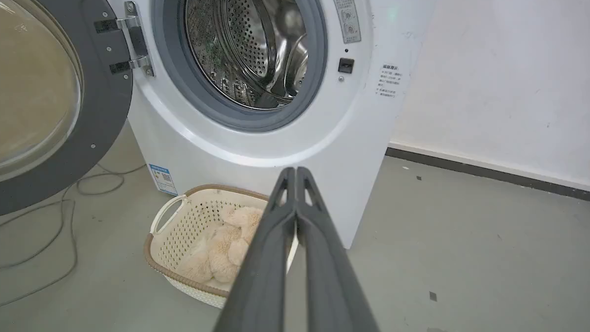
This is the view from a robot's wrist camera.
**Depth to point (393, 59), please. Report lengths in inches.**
13.5 inches

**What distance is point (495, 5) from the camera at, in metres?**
0.634 metres

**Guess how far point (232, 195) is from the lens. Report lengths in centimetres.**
62.2 centimetres

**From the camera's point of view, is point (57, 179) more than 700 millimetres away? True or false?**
false

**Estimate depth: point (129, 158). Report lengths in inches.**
37.3 inches

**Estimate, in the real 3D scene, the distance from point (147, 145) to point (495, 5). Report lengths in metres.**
1.026 metres

